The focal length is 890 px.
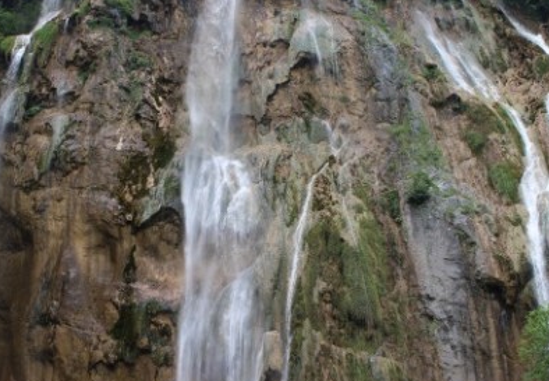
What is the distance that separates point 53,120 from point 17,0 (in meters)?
11.0

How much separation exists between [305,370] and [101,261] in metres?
6.65

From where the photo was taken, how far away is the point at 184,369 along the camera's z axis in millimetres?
22754

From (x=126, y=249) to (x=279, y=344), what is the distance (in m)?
5.47

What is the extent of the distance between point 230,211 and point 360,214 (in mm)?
3661

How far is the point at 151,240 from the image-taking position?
981 inches

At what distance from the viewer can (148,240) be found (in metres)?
24.9

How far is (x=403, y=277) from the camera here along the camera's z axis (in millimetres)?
24247

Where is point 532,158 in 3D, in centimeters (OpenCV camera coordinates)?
(789, -98, 2753)

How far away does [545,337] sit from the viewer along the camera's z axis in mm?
15198

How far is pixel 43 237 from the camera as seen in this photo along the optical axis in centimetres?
2509

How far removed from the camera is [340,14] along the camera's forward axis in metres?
31.7

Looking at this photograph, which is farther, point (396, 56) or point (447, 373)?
point (396, 56)

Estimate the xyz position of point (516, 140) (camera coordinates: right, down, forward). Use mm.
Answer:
(7531, -1569, 28070)

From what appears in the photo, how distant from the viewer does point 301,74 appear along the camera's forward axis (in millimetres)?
28927

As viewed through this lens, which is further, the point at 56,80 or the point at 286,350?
the point at 56,80

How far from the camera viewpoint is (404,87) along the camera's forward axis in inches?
1149

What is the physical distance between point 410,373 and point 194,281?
6.22 m

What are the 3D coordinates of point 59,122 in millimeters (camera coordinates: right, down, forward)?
(-6673, -2117, 27130)

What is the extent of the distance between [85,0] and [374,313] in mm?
15457
